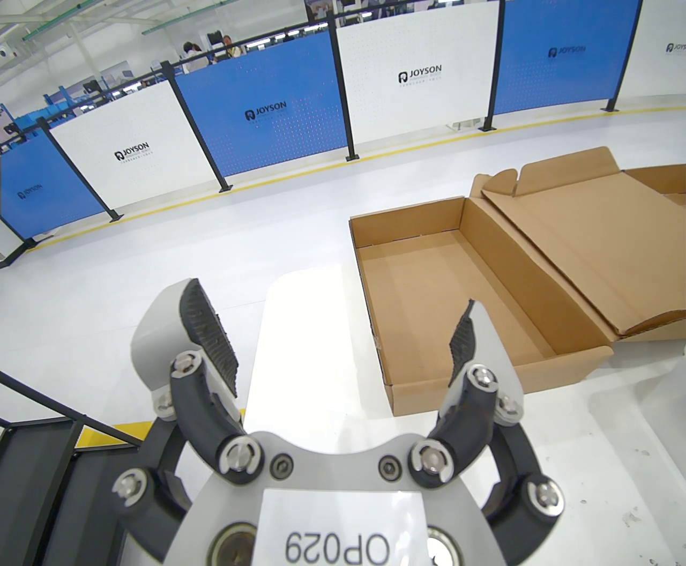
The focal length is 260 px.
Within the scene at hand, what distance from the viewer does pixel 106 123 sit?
2.226 metres

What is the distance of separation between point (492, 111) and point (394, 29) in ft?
4.084

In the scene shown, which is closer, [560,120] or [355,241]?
[355,241]

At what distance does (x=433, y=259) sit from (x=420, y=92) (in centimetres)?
273.6

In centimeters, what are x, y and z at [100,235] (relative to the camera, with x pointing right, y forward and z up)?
(-240.7, 253.2, 56.0)

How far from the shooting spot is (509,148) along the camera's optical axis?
7.199 feet

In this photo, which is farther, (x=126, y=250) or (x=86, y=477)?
(x=126, y=250)

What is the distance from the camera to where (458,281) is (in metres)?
0.392

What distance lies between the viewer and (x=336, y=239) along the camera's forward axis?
5.714 ft

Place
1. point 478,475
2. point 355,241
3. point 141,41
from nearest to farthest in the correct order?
point 478,475, point 355,241, point 141,41

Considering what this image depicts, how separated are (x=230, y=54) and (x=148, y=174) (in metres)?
1.428

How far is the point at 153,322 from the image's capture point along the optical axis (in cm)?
9.1

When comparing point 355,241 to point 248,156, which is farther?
point 248,156

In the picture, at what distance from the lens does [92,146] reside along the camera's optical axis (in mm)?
2314

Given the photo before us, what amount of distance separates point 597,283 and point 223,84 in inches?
117.68

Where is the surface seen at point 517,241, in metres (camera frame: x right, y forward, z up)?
(0.248, 0.338, 0.065)

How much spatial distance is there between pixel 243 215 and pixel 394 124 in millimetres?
1785

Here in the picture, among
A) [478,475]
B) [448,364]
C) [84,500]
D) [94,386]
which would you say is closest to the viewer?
[478,475]

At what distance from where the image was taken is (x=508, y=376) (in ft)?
0.277

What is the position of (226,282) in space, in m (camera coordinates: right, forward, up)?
(-0.683, 1.642, 0.044)

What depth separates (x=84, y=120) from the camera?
2.158 m

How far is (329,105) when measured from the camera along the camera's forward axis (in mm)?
2416

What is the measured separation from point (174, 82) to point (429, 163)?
2.405 metres
